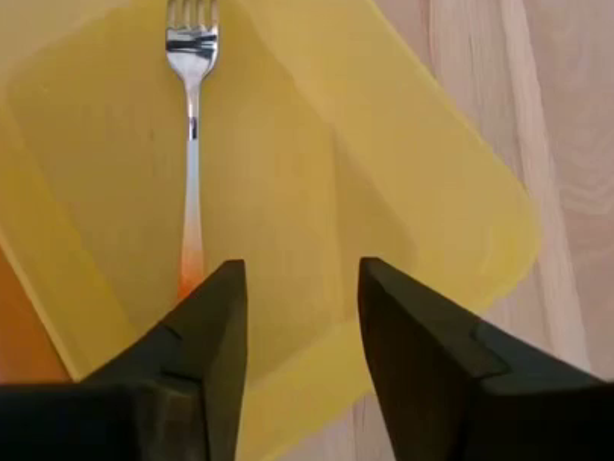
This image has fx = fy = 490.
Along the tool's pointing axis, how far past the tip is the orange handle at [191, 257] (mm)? Around 79 mm
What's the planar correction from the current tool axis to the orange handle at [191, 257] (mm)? Left by 33 mm; down by 29 mm
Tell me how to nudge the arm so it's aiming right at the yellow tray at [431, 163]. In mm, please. Right by 66 mm; up by 2 mm
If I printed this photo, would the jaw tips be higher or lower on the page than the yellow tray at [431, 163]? Lower
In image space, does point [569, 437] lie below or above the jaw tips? Below
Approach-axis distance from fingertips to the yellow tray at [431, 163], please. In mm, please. Around 104 mm
